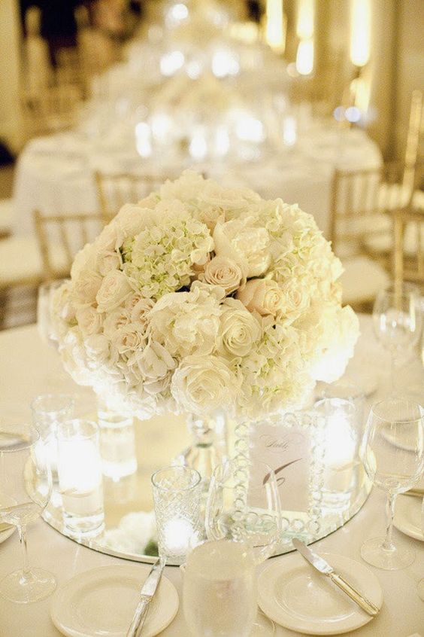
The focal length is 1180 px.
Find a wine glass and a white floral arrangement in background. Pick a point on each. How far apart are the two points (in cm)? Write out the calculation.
Wine glass: at (244, 507), depth ≈ 152.1 cm
White floral arrangement in background: at (204, 304), depth ≈ 152.1 cm
Offset in the image plane ≈ 26.5 cm
Depth offset = 152.1 − 152.1 = 0.0 cm
Distance = √(offset in the image plane² + depth offset²) = √(26.5² + 0.0²) = 26.5 cm
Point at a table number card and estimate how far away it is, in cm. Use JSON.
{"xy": [289, 464], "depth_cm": 162.1}
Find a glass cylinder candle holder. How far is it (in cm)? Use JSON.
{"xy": [81, 476], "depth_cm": 163.9}
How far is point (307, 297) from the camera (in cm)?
158.2
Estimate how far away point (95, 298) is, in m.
1.608
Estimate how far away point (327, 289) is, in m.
1.631
